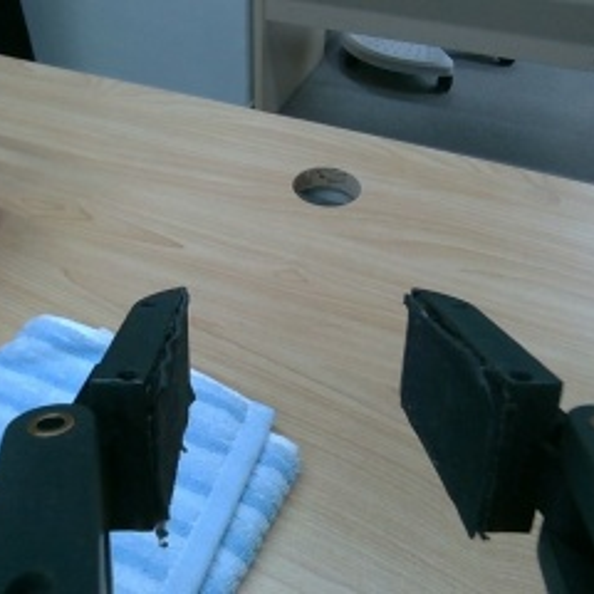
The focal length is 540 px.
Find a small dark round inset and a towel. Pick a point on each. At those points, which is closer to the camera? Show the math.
Small dark round inset: at (327, 186), depth ≈ 39.2 cm
Towel: at (238, 461), depth ≈ 22.5 cm
Compare the depths: 22.5 < 39.2
Answer: towel
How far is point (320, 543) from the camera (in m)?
0.218
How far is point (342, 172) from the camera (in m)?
0.406
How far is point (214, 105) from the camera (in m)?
0.479
